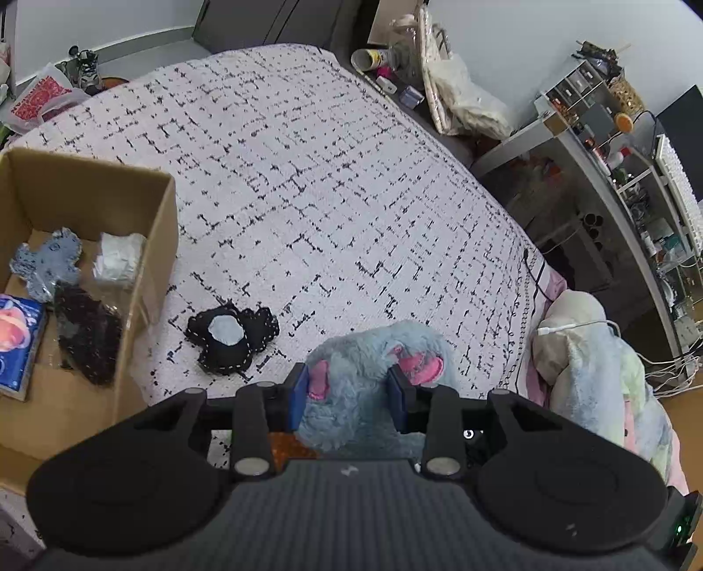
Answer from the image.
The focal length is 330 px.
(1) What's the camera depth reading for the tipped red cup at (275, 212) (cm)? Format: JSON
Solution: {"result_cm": null}
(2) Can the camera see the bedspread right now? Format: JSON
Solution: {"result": true}
